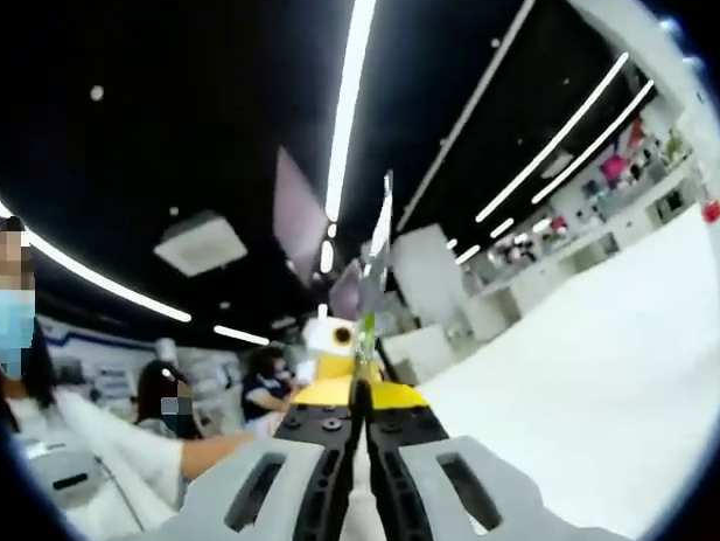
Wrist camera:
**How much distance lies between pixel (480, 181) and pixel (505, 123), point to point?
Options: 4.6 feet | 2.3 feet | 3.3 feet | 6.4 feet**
4.6 feet

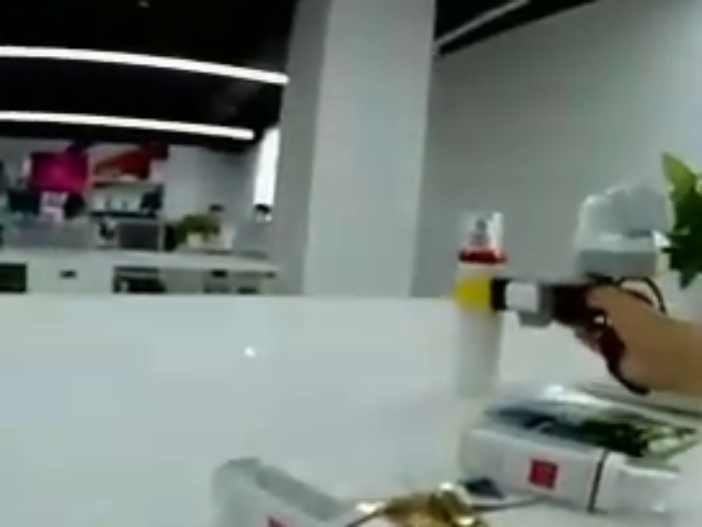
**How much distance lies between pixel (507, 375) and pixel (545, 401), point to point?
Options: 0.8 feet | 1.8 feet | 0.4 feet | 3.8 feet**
0.4 feet

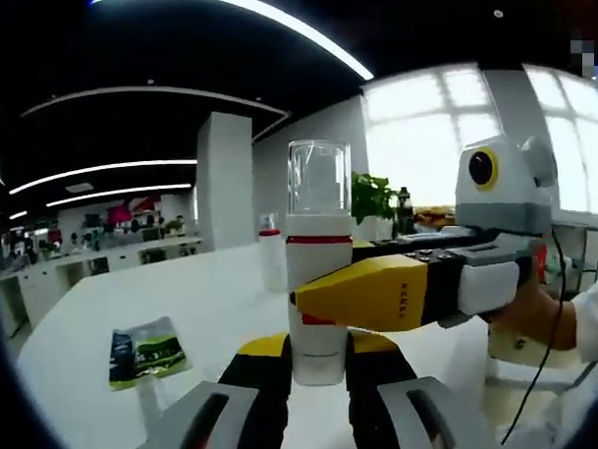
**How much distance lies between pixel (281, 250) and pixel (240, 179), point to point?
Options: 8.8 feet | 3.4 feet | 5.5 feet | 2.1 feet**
8.8 feet

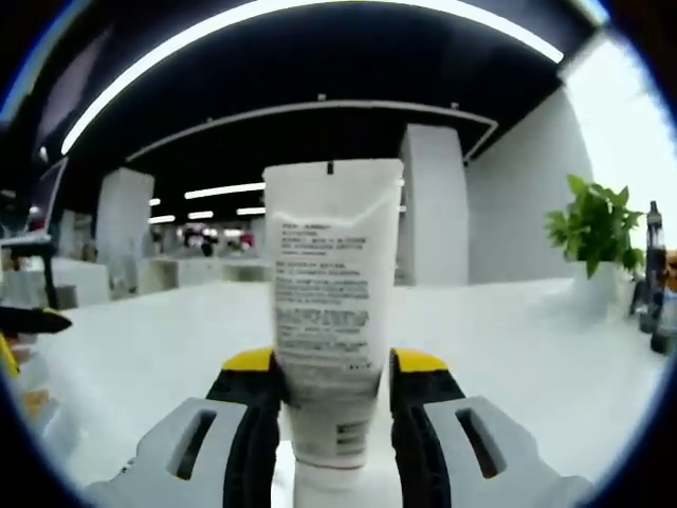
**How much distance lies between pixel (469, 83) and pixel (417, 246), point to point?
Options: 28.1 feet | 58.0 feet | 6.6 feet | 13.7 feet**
6.6 feet

